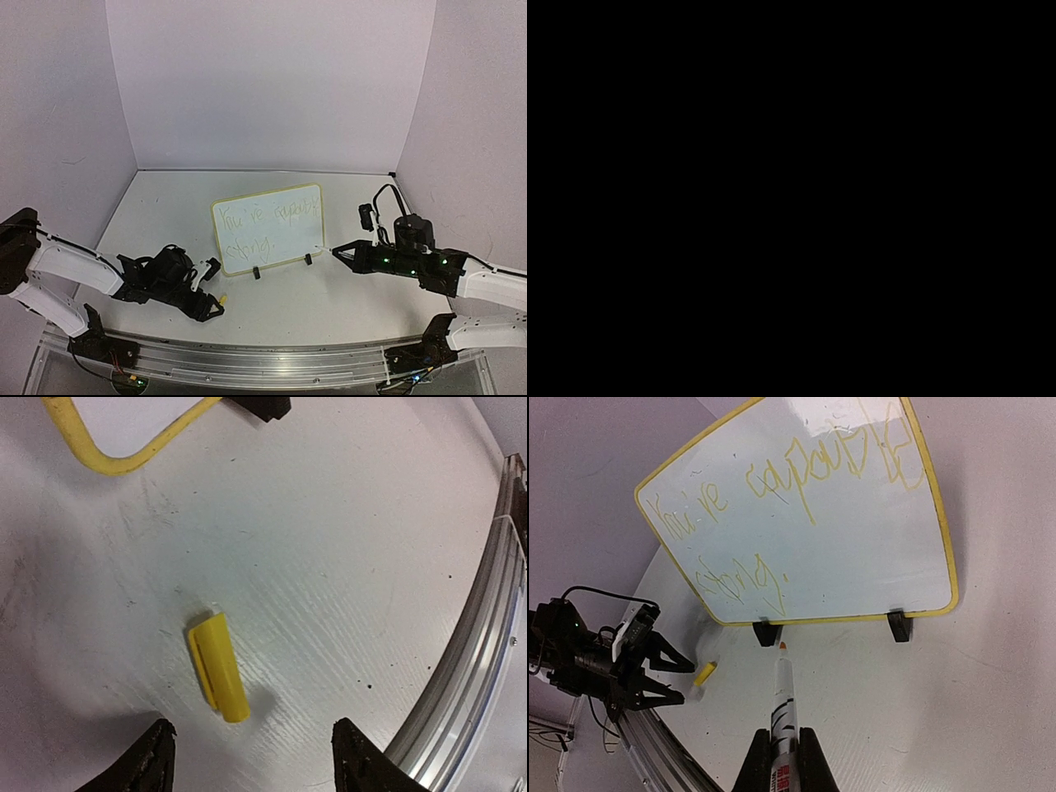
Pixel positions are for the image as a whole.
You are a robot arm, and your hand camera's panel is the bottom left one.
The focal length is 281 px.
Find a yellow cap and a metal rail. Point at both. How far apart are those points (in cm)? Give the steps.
Yellow cap: at (218, 667), depth: about 10.0 cm
Metal rail: at (486, 643), depth: about 18.7 cm
Offset across the image: about 21.9 cm
Depth offset = 18.7 - 10.0 = 8.7 cm
Straight-line distance = sqrt(offset across the image^2 + depth offset^2) = sqrt(21.9^2 + 8.7^2) = 23.6 cm
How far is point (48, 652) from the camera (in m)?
0.082
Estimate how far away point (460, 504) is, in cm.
21.5
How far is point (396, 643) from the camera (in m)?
0.150
